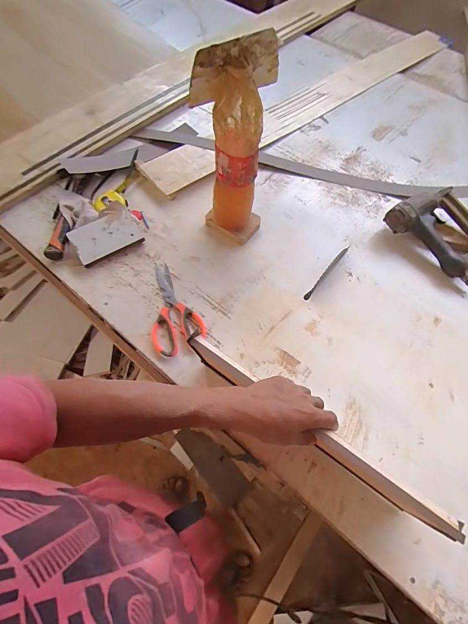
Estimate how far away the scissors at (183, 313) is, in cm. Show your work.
Opposite edges: (156, 264), (201, 336)
Real size parallel to the image plane ≈ 16.7 cm
Size in pixels = √((201 - 156)² + (336 - 264)²) = 85 px
Focal length ≈ 320 px
Depth = focal length × real size / size in pixels = 320 × 16.7 / 85 = 62.9 cm
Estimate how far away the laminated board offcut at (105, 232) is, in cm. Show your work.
Opposite edges: (76, 252), (138, 219)
Real size parallel to the image plane ≈ 14.8 cm
Size in pixels = √((138 - 76)² + (252 - 219)²) = 70 px
Depth = focal length × real size / size in pixels = 320 × 14.8 / 70 = 67.7 cm
